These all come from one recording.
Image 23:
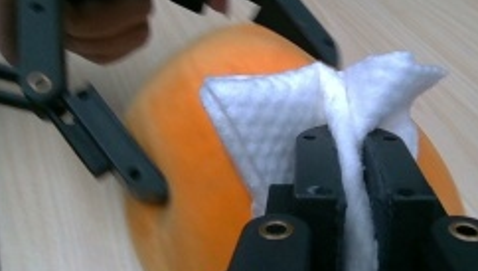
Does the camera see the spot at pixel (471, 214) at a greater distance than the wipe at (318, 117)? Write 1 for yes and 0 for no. 1
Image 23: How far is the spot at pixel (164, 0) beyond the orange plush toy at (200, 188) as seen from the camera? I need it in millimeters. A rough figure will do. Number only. 273
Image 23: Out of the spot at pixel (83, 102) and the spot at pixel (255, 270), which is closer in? spot at pixel (255, 270)
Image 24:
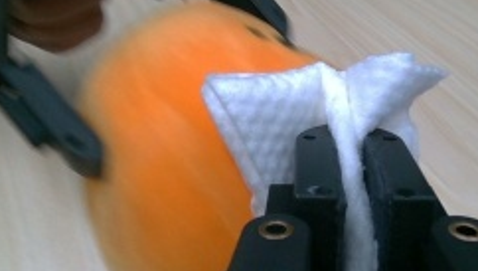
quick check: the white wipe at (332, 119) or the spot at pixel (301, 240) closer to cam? spot at pixel (301, 240)
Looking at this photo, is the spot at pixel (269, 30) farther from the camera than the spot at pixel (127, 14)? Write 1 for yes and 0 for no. 0
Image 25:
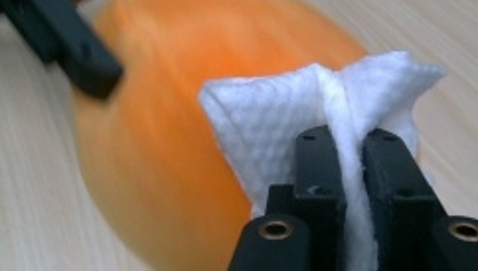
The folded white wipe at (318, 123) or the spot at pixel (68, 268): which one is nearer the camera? folded white wipe at (318, 123)
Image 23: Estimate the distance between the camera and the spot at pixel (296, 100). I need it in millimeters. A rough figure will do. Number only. 108
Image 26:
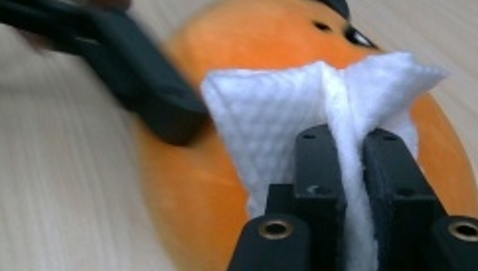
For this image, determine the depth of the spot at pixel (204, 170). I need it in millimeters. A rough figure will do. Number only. 106
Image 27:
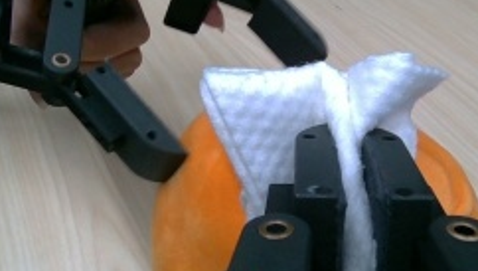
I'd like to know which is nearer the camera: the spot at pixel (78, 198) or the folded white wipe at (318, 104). folded white wipe at (318, 104)
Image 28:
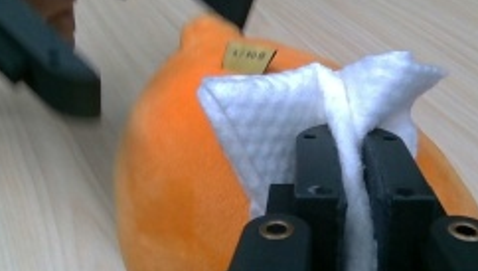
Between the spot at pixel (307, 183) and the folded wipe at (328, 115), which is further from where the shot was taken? folded wipe at (328, 115)
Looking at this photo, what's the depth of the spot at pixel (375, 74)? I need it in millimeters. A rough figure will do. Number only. 116
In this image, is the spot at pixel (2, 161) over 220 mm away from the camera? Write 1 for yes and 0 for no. 1
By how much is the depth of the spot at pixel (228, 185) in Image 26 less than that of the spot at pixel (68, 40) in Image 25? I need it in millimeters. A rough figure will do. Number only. 23
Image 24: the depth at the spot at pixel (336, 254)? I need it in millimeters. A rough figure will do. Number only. 75
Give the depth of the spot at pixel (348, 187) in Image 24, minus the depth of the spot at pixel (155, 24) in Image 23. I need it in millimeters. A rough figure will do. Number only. -269
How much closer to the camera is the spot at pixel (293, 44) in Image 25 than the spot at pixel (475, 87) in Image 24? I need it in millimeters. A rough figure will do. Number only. 151
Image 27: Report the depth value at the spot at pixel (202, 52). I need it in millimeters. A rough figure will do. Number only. 370
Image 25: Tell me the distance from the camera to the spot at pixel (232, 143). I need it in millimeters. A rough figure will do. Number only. 101
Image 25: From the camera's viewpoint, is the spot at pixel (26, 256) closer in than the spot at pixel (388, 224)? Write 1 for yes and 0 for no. 0
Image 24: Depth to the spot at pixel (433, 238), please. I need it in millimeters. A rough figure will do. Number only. 64
